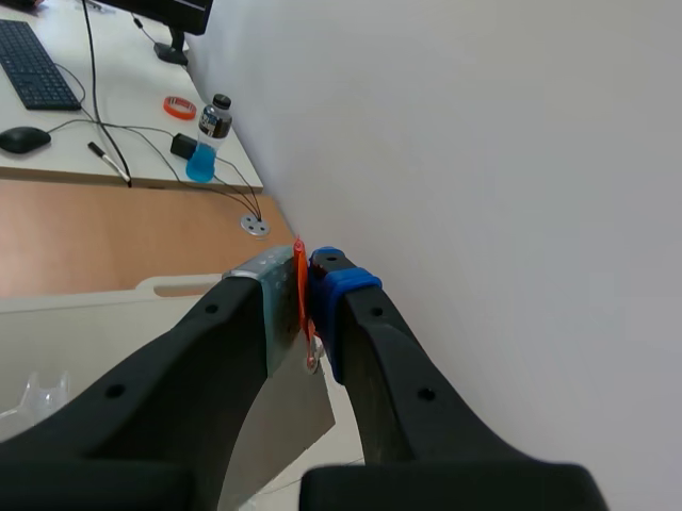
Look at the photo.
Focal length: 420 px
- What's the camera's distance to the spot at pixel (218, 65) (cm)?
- 137.4cm
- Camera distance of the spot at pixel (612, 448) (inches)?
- 21.5in
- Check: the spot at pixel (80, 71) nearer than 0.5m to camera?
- no
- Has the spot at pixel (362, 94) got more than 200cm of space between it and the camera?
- no
